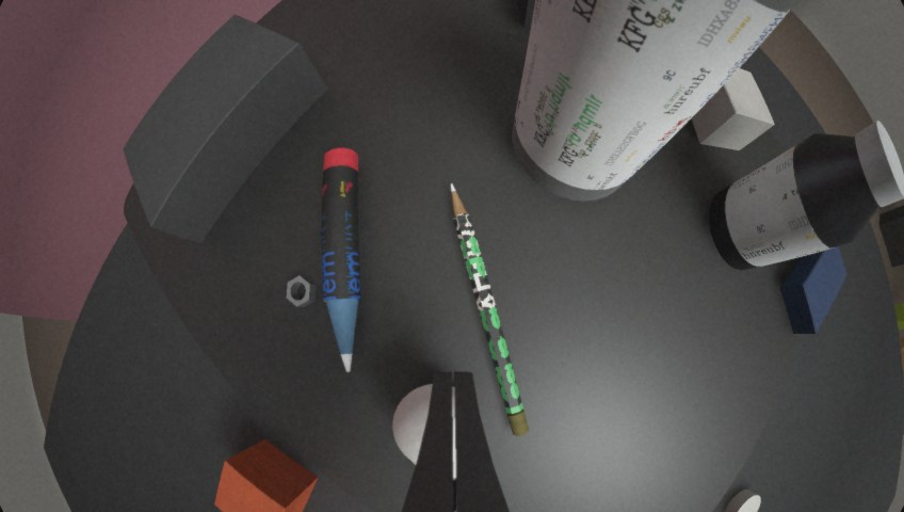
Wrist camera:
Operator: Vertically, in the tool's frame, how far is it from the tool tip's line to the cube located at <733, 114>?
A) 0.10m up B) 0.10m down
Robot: A)
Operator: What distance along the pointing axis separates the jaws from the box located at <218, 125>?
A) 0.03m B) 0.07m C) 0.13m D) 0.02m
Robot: B)
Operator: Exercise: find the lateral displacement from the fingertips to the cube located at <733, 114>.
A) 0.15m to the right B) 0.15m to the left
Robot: A)
